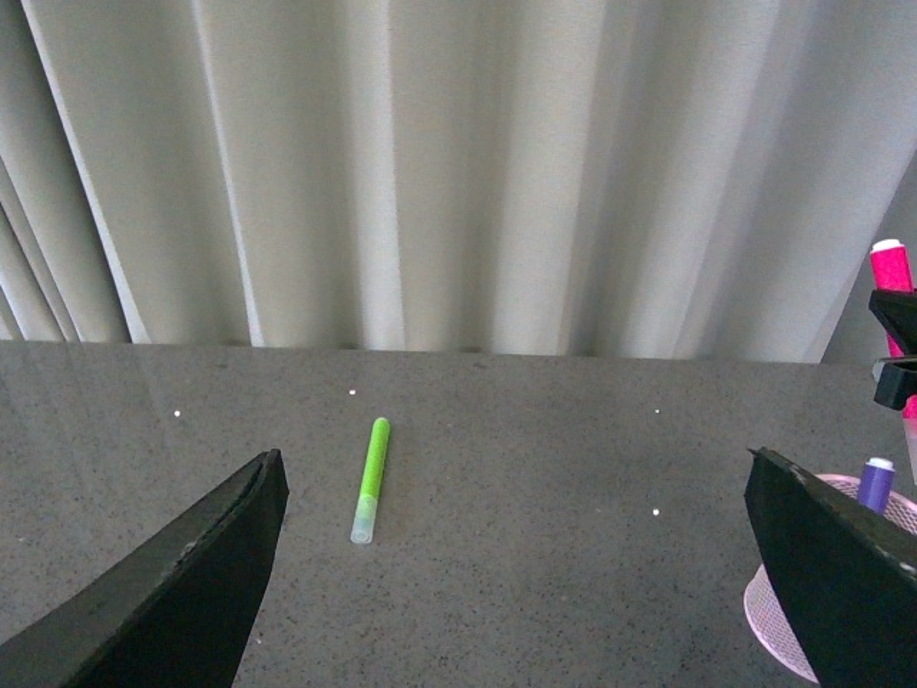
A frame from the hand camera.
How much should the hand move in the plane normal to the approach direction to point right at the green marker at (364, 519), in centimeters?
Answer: 8 cm left and 26 cm down
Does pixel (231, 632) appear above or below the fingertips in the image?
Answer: Below
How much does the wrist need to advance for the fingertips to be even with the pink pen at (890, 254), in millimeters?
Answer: About 200 mm
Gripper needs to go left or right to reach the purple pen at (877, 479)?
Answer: Right
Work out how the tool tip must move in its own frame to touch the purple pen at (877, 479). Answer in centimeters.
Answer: 25 cm right, 17 cm down and 19 cm forward
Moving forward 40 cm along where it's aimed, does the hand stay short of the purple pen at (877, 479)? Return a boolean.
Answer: False
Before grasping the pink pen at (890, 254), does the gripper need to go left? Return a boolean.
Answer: False
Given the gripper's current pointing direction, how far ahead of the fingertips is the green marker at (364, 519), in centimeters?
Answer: About 24 cm
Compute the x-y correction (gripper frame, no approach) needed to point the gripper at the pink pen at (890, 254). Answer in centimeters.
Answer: 21 cm right and 3 cm down
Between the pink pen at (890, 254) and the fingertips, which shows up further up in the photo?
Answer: The pink pen at (890, 254)
